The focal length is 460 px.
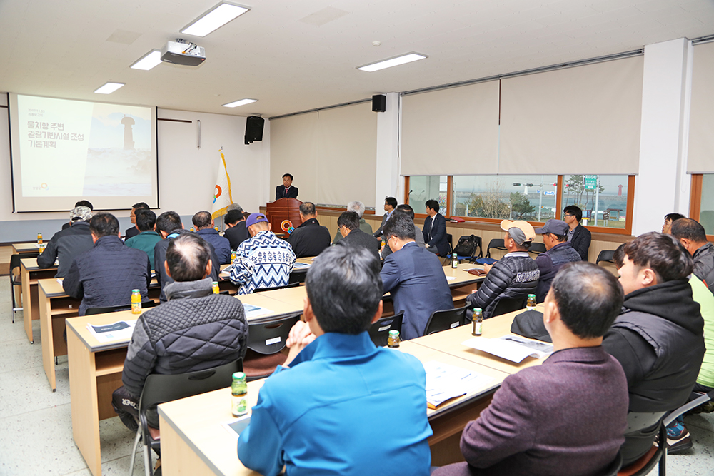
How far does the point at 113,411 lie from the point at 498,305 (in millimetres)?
2852

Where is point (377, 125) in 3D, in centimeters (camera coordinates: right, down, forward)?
(38, -213, 862)

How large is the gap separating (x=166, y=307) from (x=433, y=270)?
182cm

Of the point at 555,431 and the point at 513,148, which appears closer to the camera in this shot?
the point at 555,431

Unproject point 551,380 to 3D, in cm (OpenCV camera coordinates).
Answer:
(51, 37, 119)

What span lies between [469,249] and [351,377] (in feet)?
20.2

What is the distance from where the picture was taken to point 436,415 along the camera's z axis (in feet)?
5.48

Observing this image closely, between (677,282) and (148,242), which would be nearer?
(677,282)

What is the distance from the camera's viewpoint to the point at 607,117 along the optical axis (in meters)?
5.68

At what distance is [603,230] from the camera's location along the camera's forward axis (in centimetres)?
599

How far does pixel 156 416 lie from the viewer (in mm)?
2111

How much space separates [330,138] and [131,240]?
602cm

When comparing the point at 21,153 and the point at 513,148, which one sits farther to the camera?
the point at 21,153

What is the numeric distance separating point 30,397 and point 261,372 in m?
2.27

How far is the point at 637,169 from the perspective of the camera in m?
5.45

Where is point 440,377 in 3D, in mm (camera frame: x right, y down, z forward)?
(352, 590, 1935)

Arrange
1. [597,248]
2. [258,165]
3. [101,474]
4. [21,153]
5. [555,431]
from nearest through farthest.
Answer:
[555,431] → [101,474] → [597,248] → [21,153] → [258,165]

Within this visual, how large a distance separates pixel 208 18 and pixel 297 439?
14.6 feet

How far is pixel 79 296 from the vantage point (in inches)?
135

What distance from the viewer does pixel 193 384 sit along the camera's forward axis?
2.10 meters

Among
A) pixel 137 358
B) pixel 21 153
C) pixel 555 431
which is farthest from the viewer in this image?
pixel 21 153

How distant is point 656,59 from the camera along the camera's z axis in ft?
16.8

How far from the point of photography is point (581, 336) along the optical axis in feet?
4.26
